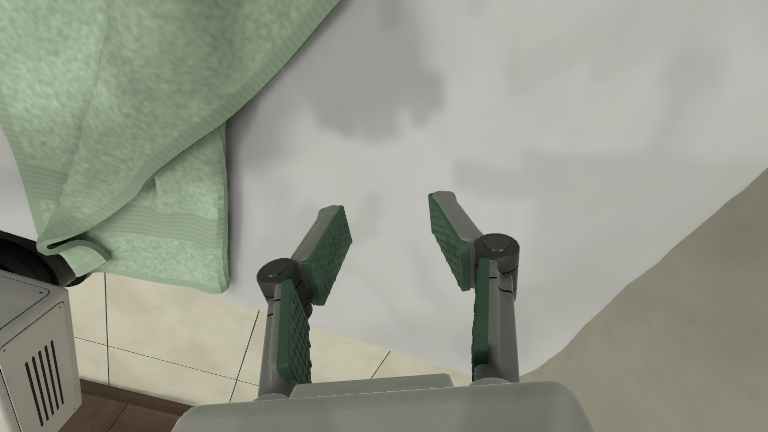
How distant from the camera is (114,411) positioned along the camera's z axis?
1.469 metres

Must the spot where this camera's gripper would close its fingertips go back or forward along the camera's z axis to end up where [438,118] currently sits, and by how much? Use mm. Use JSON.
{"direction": "forward", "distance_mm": 101}

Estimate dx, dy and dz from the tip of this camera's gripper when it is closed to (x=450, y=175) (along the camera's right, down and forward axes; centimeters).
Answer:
(6.0, -4.4, 12.5)

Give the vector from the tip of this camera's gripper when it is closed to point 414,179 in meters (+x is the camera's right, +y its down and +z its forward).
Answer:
(0.027, -0.041, 0.131)

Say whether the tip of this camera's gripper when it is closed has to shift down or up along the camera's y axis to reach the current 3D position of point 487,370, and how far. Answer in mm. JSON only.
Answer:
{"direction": "down", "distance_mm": 34}

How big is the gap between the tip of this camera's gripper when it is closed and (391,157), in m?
0.135

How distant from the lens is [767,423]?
0.615 m

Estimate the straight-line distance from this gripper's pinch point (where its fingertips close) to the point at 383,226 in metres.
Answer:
0.155

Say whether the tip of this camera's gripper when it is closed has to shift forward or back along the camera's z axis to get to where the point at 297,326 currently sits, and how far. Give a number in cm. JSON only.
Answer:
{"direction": "back", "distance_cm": 5.7}

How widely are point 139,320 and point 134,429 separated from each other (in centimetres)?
59.6

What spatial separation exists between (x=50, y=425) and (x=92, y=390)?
1.524 m

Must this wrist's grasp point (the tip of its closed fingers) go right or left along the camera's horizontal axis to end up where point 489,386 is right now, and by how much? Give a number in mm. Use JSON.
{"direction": "right", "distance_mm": 17}

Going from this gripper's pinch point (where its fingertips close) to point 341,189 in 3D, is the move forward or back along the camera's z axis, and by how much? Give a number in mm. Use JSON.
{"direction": "forward", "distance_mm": 136}

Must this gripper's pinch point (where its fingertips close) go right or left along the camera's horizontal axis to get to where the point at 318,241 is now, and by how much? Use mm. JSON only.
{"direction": "left", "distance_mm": 31}

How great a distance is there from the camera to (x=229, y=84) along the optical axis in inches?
9.38

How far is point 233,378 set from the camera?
4.935ft

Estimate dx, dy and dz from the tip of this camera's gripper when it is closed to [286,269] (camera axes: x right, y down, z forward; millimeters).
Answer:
(-40, 15, -40)

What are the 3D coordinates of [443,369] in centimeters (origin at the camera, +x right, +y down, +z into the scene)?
(28.0, 72.3, 142.3)

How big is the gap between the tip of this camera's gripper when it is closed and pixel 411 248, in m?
0.174

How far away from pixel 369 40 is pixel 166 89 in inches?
6.09
